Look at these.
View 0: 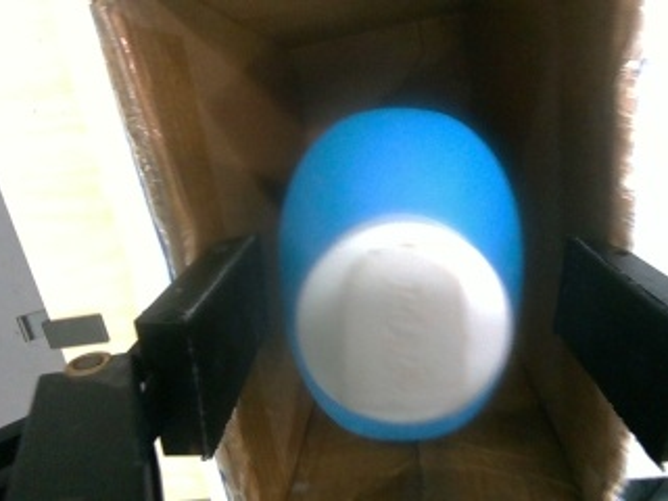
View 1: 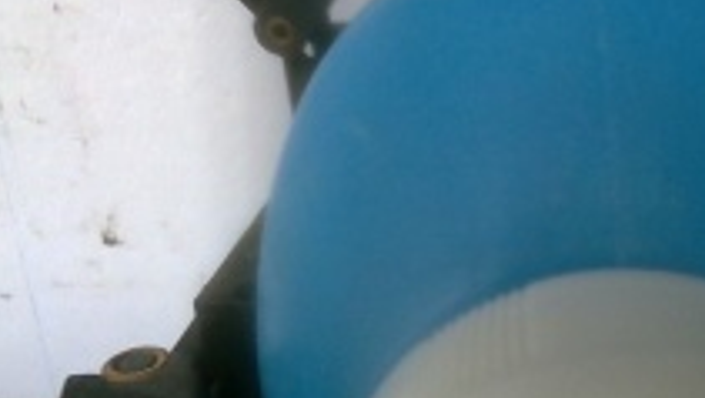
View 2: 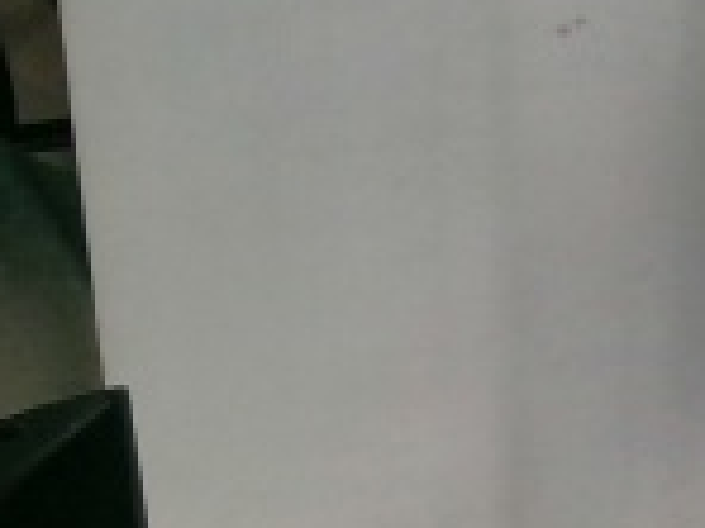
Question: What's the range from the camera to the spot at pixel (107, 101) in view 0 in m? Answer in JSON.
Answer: {"answer_m": 0.276}

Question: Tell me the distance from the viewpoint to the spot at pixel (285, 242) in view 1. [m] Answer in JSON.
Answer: {"answer_m": 0.092}

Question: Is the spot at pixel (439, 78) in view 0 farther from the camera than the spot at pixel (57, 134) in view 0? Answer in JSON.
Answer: {"answer": false}

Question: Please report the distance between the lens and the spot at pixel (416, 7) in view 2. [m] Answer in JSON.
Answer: {"answer_m": 0.265}

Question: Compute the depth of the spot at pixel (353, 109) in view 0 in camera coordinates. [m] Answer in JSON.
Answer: {"answer_m": 0.238}

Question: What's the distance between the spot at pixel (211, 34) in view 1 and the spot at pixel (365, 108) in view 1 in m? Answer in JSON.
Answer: {"answer_m": 0.200}

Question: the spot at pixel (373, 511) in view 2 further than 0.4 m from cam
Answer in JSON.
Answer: {"answer": false}

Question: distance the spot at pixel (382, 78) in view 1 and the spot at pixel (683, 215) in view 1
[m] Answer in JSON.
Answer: {"answer_m": 0.038}

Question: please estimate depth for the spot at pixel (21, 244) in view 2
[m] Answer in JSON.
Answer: {"answer_m": 0.418}

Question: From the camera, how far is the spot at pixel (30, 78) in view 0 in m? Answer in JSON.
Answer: {"answer_m": 0.283}

